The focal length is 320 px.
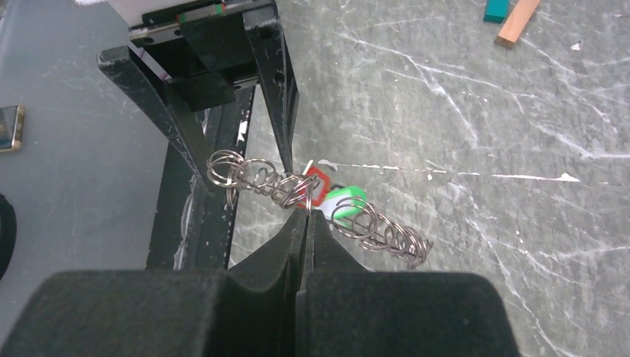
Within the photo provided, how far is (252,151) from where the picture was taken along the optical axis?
46.1cm

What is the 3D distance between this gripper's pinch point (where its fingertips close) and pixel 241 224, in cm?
31.4

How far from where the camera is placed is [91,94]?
52.0 centimetres

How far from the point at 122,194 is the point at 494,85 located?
0.55m

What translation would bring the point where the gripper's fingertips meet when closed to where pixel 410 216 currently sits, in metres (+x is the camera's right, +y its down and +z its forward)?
(0.120, 0.032, 0.260)

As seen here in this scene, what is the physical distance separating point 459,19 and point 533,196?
26.1 centimetres

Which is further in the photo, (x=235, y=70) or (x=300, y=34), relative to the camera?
(x=300, y=34)

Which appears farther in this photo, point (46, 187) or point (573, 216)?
point (46, 187)

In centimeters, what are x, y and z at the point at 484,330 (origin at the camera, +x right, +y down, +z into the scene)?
(1.5, 1.4, 3.0)

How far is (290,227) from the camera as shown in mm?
120

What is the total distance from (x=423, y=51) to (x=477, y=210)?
230 millimetres

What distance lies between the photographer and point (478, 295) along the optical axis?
32 mm

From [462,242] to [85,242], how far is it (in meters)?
0.53

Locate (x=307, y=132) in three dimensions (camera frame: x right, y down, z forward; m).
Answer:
(-0.019, -0.062, 0.454)

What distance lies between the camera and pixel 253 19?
7.51 inches

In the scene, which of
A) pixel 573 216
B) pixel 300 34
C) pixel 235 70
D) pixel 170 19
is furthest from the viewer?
pixel 300 34

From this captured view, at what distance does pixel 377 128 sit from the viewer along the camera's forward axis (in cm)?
43.9

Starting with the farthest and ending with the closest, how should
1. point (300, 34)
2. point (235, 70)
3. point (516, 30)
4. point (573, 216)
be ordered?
point (300, 34)
point (516, 30)
point (573, 216)
point (235, 70)

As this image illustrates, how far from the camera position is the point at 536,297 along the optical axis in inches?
14.61

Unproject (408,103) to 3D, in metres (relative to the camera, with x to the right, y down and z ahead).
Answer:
(0.120, -0.100, 0.439)

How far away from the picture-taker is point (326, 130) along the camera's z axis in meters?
0.45

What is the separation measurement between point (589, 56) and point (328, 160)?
0.36m

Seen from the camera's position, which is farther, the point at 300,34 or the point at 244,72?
the point at 300,34

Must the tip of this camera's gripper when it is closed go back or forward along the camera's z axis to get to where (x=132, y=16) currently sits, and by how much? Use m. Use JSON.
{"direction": "forward", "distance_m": 0.044}

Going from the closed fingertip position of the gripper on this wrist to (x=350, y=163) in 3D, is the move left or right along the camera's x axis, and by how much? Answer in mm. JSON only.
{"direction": "right", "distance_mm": 45}

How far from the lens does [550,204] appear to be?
388 mm

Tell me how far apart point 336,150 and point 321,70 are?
0.407ft
